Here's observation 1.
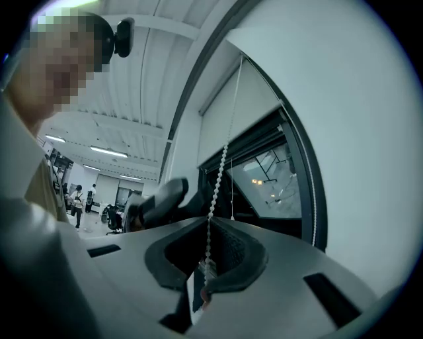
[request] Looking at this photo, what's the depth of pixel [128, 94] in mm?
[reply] 1016
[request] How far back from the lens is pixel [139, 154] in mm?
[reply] 2839
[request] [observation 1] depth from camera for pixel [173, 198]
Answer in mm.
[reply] 114
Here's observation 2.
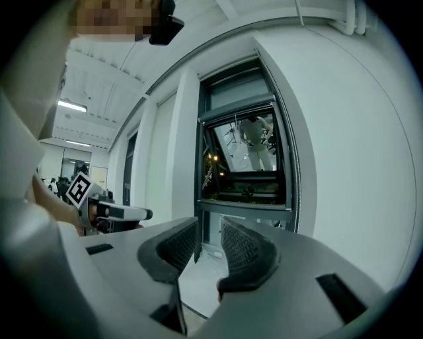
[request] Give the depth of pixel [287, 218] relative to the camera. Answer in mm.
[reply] 488
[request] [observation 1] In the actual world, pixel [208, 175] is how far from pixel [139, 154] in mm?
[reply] 3080
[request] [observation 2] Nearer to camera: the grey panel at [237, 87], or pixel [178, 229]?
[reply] pixel [178, 229]
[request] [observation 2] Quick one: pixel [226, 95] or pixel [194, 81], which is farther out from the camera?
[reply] pixel [226, 95]
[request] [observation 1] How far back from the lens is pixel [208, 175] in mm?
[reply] 844
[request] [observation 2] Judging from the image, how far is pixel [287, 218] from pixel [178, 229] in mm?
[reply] 703
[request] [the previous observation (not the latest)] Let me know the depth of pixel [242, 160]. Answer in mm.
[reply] 555
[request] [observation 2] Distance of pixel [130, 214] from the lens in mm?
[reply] 155
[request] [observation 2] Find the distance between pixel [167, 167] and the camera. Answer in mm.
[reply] 699
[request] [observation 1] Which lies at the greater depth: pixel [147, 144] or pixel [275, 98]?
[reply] pixel [147, 144]
